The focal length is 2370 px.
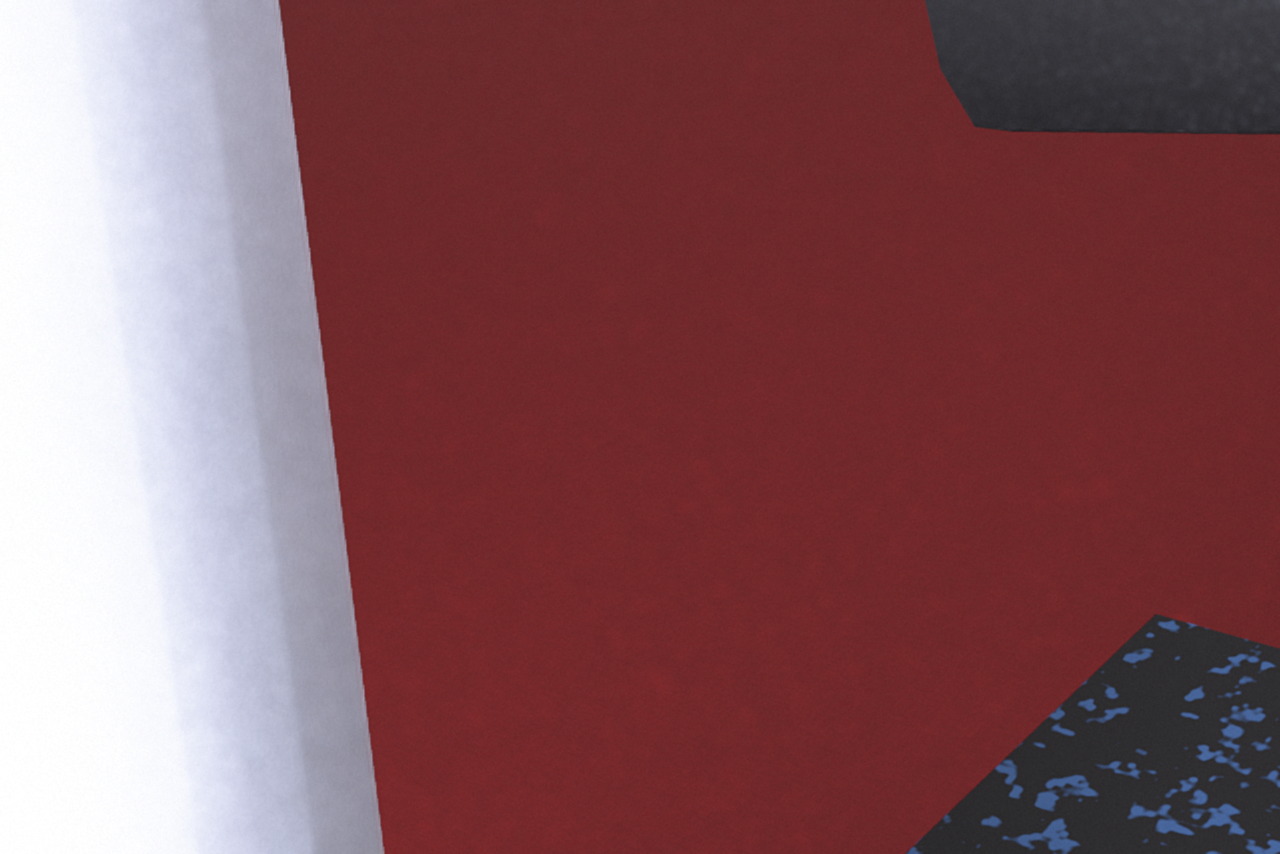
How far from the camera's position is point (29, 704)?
0.30 m

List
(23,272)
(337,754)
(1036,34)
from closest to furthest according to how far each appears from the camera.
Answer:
1. (23,272)
2. (337,754)
3. (1036,34)

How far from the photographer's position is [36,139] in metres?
0.28

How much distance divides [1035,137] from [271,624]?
277.3 centimetres

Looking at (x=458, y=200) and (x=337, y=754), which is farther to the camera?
(x=458, y=200)

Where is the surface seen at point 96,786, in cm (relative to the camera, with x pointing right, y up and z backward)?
(-6.9, -4.6, -30.3)

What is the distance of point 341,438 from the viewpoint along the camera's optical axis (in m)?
2.59

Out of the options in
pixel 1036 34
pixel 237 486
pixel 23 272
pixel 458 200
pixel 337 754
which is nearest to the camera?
pixel 23 272

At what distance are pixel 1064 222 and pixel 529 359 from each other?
644 millimetres

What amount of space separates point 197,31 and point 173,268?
2.9cm

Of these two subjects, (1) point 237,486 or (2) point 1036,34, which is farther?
(2) point 1036,34

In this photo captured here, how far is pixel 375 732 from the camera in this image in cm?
207.3

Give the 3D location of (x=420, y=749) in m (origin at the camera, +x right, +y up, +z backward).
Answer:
(-0.188, -0.277, -2.038)

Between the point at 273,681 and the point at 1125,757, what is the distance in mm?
450

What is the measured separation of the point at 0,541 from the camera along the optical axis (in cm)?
29.1

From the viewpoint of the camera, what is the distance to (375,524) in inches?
94.67

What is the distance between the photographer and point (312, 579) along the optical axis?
0.32 meters

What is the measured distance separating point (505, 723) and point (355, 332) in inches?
35.15

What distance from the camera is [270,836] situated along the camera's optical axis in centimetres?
31.8

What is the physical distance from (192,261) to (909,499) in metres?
2.00

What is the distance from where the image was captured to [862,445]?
237.5 centimetres

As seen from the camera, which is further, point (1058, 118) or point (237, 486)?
point (1058, 118)

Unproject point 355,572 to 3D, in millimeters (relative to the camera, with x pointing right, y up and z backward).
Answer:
(-279, -143, -2326)
